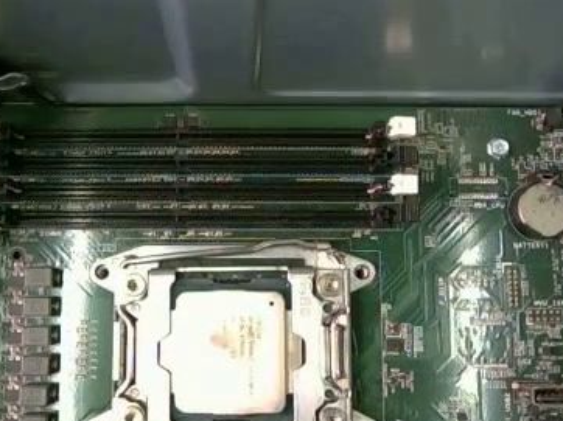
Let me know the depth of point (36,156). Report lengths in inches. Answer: 8.7 inches
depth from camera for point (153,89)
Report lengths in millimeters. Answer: 227 millimeters
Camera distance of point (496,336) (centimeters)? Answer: 22.5 centimeters
